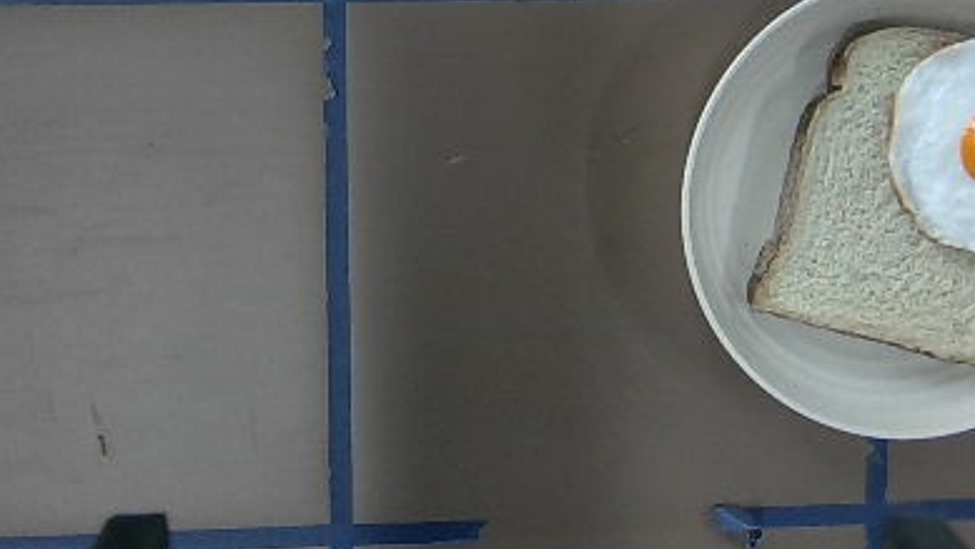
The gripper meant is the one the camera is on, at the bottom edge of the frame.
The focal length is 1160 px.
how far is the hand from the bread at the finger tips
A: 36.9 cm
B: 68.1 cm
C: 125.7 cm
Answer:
A
